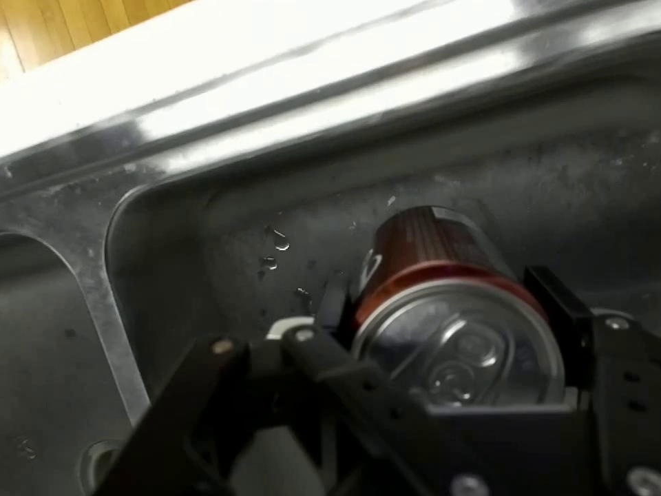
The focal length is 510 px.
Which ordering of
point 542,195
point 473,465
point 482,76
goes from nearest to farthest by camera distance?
1. point 473,465
2. point 482,76
3. point 542,195

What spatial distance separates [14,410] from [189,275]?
33.2 cm

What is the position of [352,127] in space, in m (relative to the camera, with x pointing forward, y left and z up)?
(0.248, -0.011, 0.059)

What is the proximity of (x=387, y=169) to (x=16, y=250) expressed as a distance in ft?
1.096

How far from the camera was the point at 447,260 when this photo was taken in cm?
12.7

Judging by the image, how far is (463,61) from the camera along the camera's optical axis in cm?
22.6

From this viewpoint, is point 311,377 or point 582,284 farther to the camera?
point 582,284

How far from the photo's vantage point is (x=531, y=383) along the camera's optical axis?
122 millimetres

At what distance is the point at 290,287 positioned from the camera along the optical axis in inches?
15.50

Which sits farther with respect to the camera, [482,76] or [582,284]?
[582,284]

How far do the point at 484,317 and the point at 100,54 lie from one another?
251mm

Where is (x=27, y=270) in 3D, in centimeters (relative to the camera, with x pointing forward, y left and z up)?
(47.5, 28.0, -2.1)

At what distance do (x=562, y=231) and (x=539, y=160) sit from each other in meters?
0.050

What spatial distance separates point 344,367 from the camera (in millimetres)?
102

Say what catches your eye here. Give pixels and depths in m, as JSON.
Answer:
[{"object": "can", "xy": [430, 241], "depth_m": 0.146}]

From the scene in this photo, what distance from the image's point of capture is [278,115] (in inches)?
9.96

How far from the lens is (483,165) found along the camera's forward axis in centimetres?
33.6

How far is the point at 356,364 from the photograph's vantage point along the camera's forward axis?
0.102m
